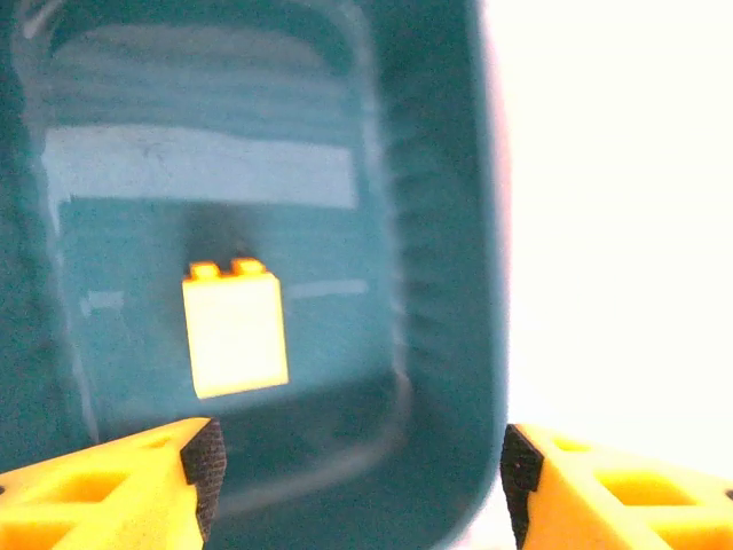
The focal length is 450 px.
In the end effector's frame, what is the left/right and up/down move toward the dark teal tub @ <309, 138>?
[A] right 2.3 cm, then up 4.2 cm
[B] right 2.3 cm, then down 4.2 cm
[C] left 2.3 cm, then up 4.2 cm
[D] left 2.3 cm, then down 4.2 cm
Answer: C
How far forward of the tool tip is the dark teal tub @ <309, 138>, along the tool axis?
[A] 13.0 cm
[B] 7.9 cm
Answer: A
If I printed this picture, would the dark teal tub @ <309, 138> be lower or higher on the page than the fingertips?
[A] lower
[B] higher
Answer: B
